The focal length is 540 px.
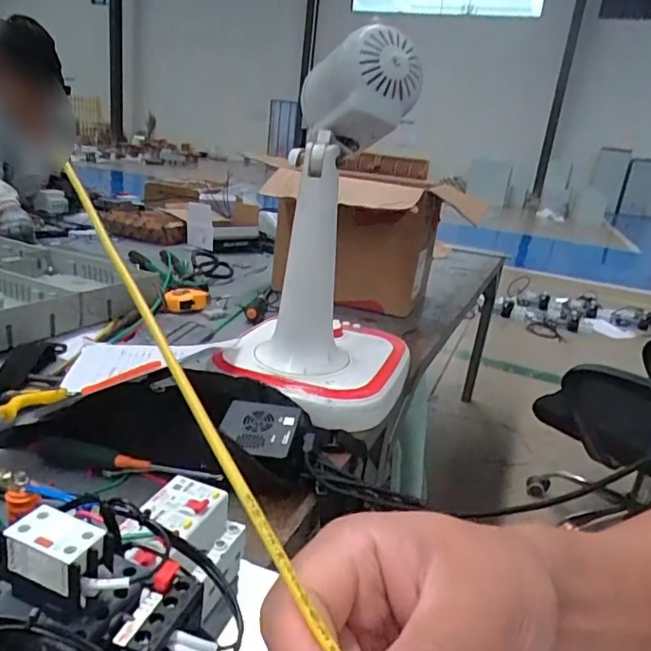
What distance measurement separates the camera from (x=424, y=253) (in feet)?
3.738

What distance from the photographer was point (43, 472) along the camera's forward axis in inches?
20.40

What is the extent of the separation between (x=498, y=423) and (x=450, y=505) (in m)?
0.473

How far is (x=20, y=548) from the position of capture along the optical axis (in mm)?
247

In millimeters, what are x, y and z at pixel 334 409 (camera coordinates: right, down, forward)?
(11, 99, 638)

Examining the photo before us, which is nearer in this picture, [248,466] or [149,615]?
[149,615]

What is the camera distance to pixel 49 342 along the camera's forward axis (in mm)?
787

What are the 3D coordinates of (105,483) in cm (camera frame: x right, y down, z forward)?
(-20.9, 15.0, 51.3)

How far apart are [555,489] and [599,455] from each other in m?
0.406

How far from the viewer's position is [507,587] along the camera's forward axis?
18.3cm

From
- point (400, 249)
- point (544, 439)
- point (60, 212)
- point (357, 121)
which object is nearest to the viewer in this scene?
point (357, 121)

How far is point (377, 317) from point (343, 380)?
0.431 m

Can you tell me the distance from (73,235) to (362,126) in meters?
1.127

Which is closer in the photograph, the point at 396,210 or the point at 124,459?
the point at 124,459

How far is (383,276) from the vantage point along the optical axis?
1.176m

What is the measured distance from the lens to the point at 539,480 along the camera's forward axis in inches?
63.64

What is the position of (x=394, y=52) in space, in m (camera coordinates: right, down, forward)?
(0.076, -0.301, 0.595)

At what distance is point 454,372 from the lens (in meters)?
2.449

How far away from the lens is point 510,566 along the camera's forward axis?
19.5 cm

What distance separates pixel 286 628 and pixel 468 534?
0.086m

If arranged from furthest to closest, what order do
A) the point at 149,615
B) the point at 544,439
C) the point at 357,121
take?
the point at 544,439, the point at 357,121, the point at 149,615

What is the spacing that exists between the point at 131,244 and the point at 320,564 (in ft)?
4.990
